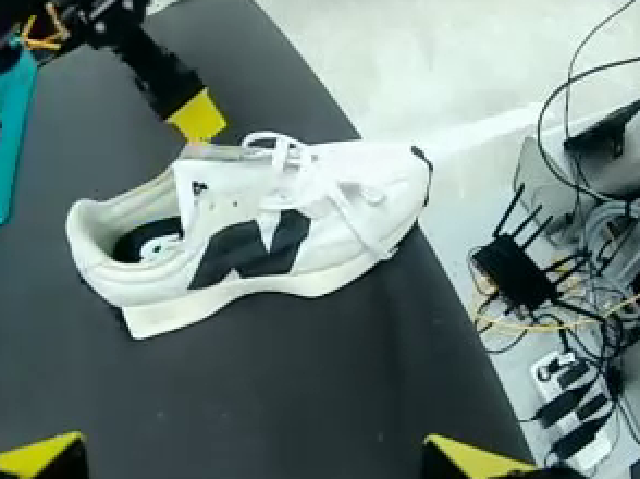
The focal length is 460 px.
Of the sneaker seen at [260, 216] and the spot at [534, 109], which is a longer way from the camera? I'd go with the spot at [534, 109].
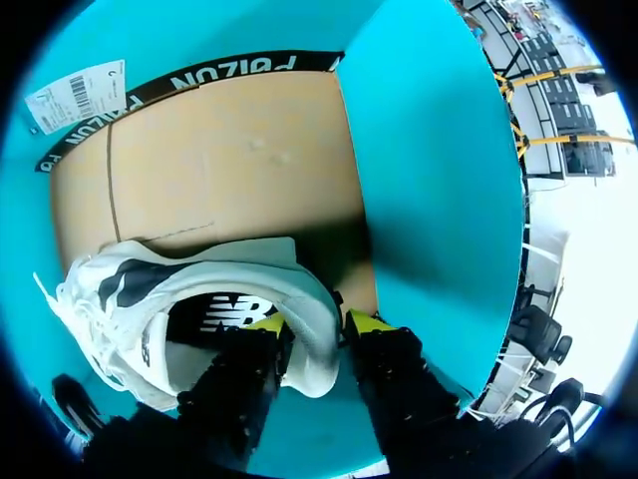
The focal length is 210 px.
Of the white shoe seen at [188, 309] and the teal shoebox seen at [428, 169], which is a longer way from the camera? I'd go with the white shoe.
